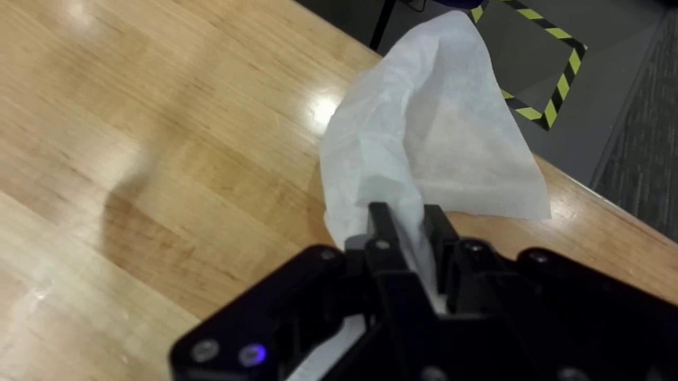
Prompt: What is the distance between the camera and the white tissue seen at <382, 122>?
Response: 181 mm, roughly.

Prompt: distance the white tissue seen at <382, 122> and point <657, 282>
Response: About 195 mm apart.

Prompt: Point <657, 282> vs point <277, 255>, which is nearer the lens?
Response: Going with point <277, 255>.

Prompt: Estimate the camera's range to point <580, 34>.
Response: Depth: 1719 mm.

